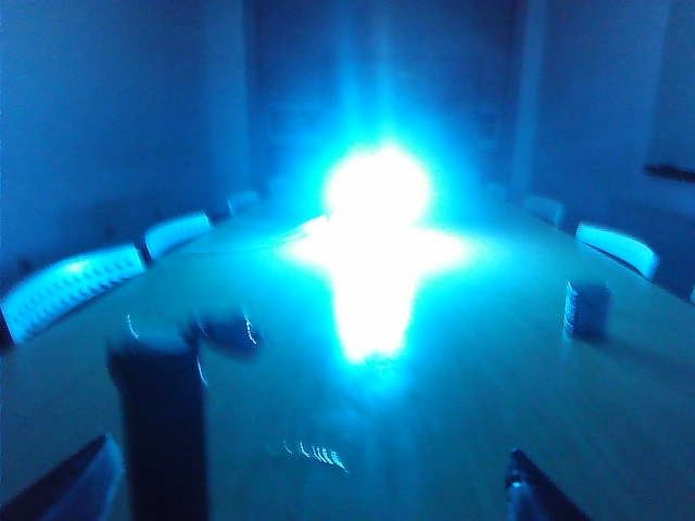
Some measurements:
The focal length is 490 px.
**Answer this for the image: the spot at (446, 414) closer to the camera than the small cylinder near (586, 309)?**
Yes

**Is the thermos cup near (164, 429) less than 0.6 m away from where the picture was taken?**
Yes

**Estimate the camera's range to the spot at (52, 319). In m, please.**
About 1.006 m

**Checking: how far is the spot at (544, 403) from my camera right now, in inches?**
About 26.4 in

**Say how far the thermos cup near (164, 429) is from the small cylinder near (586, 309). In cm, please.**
About 75.1 cm

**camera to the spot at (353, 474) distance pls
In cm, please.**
About 54.3 cm

